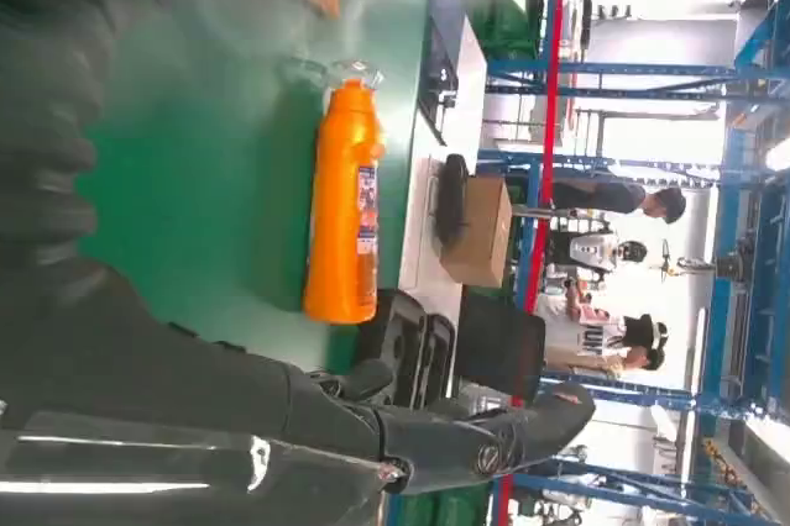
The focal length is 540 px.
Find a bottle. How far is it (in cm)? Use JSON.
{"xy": [340, 296], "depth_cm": 57.7}
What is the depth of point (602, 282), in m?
3.871
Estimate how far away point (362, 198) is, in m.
0.593
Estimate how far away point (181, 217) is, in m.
0.411
